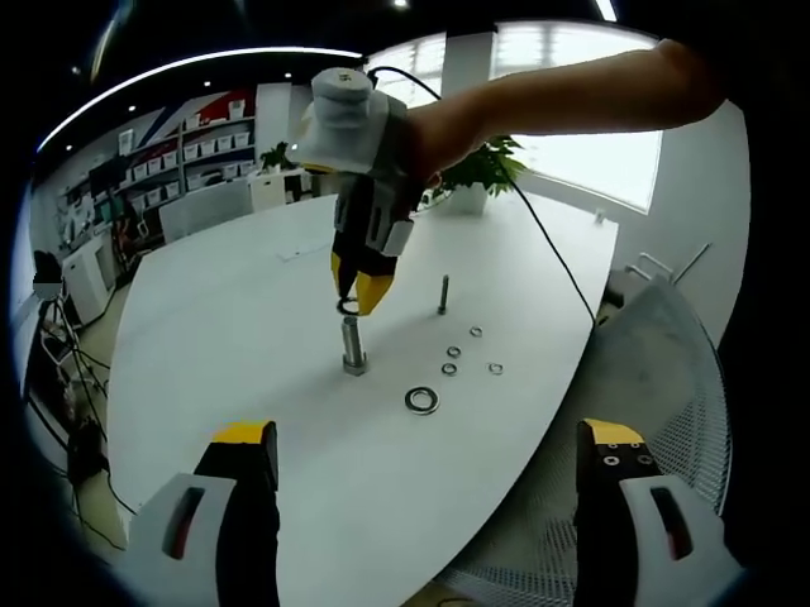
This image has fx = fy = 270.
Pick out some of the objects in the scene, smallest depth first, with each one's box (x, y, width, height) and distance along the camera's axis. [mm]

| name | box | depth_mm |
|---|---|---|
| green potted plant | [423, 135, 103, 80] | 882 |
| white storage bin | [218, 135, 15, 17] | 2930 |
| white storage bin | [223, 163, 16, 17] | 3214 |

